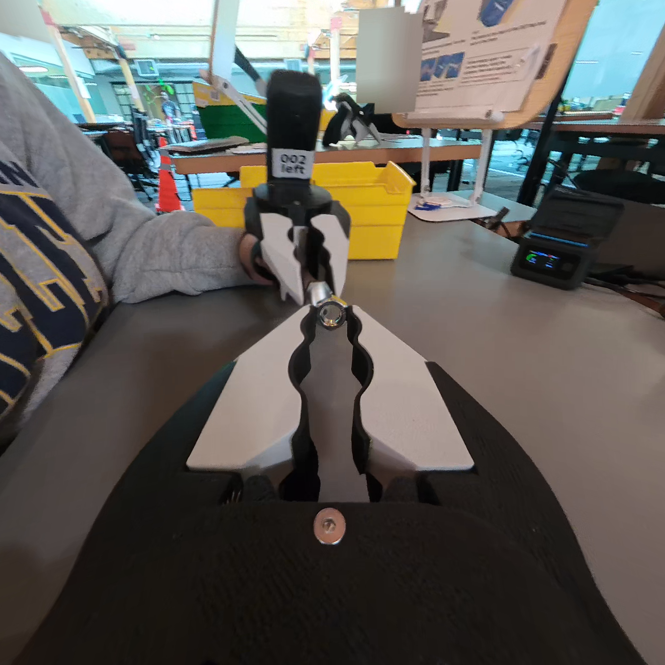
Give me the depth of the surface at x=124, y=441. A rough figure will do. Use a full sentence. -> The surface at x=124, y=441 lies at roughly 8 inches from the camera.
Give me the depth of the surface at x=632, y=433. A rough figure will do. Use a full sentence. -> The surface at x=632, y=433 lies at roughly 7 inches from the camera.
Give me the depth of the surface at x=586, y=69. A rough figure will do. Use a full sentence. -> The surface at x=586, y=69 lies at roughly 133 inches from the camera.
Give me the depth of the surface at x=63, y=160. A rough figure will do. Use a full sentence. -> The surface at x=63, y=160 lies at roughly 11 inches from the camera.
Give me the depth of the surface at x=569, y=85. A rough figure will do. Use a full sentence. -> The surface at x=569, y=85 lies at roughly 139 inches from the camera.
